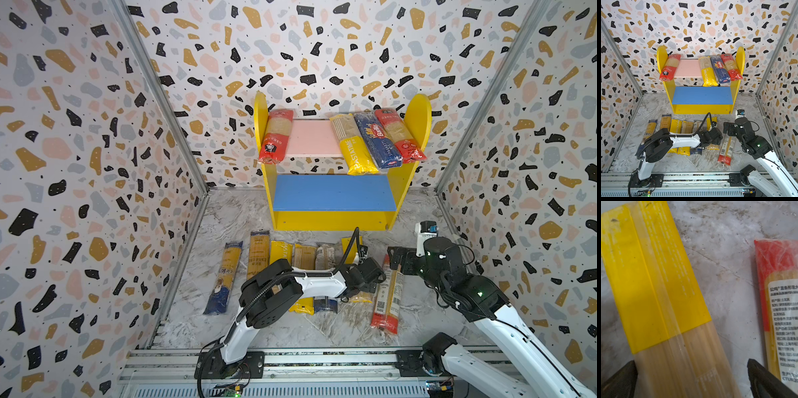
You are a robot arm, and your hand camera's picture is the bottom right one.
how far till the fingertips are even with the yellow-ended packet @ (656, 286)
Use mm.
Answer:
About 32 millimetres, forward only.
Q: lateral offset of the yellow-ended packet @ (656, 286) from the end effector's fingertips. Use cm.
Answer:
For the yellow-ended packet @ (656, 286): 3.1 centimetres left.
